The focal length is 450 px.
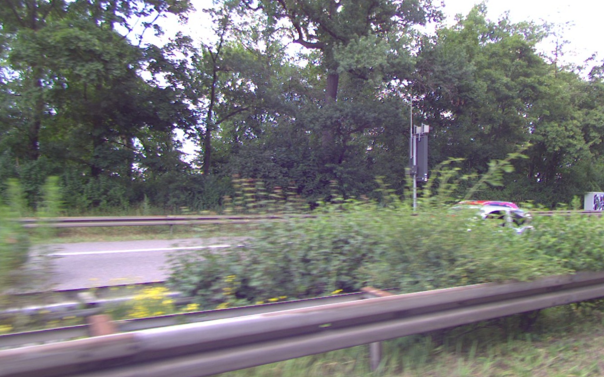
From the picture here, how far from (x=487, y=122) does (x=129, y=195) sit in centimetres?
2481

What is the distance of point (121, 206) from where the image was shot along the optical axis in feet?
62.4

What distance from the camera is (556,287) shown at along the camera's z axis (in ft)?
14.4

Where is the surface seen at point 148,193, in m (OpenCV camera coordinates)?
(-7.08, 0.22, 20.64)

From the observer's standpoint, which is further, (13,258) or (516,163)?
(516,163)

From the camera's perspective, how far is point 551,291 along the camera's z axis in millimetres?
4266

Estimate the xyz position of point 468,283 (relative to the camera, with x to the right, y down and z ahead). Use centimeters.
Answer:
(145, 79, 392)

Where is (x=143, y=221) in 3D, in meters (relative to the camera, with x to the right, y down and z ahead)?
(-5.58, 1.11, 15.75)

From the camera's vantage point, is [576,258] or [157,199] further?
[157,199]

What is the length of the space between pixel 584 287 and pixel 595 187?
38.5m

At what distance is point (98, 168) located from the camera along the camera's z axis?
20.9 metres

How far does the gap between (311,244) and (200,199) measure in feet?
54.5

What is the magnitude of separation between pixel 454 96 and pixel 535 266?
23.4 metres

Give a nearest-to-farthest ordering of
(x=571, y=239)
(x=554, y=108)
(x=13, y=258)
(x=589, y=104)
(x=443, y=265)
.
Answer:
(x=13, y=258)
(x=443, y=265)
(x=571, y=239)
(x=554, y=108)
(x=589, y=104)

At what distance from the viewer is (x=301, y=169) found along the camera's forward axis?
74.7 ft

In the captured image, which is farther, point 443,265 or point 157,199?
point 157,199

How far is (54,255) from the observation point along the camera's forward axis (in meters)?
3.28

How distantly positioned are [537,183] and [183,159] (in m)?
26.3

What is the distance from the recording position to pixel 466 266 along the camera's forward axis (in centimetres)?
345

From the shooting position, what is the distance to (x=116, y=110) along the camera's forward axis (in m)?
21.1

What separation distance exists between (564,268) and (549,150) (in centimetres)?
2950

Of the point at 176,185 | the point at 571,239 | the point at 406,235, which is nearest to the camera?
the point at 406,235

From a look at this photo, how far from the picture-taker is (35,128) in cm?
1777
